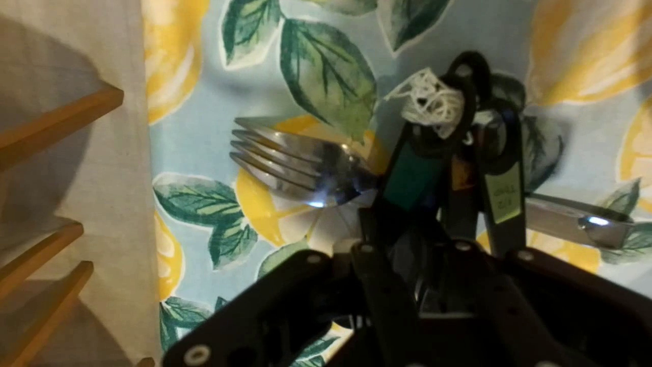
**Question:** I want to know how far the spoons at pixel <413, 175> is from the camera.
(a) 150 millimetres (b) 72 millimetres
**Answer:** a

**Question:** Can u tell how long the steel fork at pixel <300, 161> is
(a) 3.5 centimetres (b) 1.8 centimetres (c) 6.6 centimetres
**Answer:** c

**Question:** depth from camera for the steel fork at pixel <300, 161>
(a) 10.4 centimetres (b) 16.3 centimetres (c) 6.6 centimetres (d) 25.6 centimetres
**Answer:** b

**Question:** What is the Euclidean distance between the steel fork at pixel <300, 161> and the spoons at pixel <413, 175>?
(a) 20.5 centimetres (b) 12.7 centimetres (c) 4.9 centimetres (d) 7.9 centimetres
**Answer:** c

